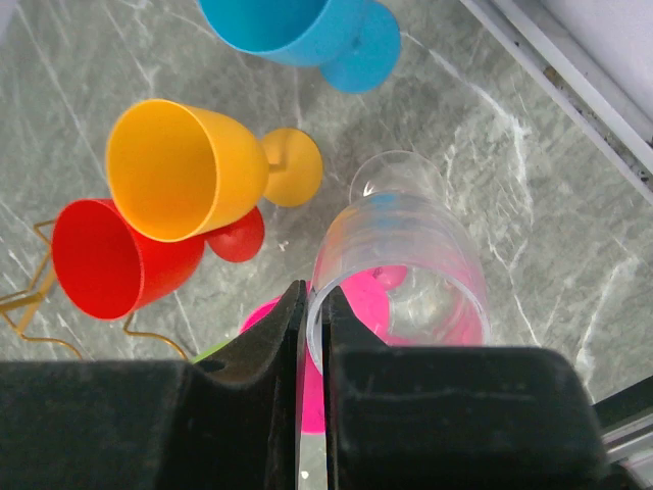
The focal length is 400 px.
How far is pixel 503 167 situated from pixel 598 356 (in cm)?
17.3

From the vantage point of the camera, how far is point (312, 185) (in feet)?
1.242

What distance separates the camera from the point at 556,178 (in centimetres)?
31.0

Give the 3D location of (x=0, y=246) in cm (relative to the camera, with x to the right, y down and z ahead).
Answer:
(-47.2, 0.6, 56.1)

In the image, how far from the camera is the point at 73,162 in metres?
0.482

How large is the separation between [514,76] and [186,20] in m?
0.311

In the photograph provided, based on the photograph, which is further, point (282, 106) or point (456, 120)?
point (282, 106)

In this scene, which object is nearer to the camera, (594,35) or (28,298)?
(594,35)

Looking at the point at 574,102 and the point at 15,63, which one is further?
the point at 15,63

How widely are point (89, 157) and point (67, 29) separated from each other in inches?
5.57

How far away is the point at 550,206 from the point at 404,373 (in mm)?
325

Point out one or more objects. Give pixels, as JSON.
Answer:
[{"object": "clear wine glass", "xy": [408, 256]}]

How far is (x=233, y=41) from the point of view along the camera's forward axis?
0.671 feet

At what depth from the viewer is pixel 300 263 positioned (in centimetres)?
40.2

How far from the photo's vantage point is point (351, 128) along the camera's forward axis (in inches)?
14.07

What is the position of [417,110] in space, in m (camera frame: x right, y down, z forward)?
(0.070, -0.110, 0.335)

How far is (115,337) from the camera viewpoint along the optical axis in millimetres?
517

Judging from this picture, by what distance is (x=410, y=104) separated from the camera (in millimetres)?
336
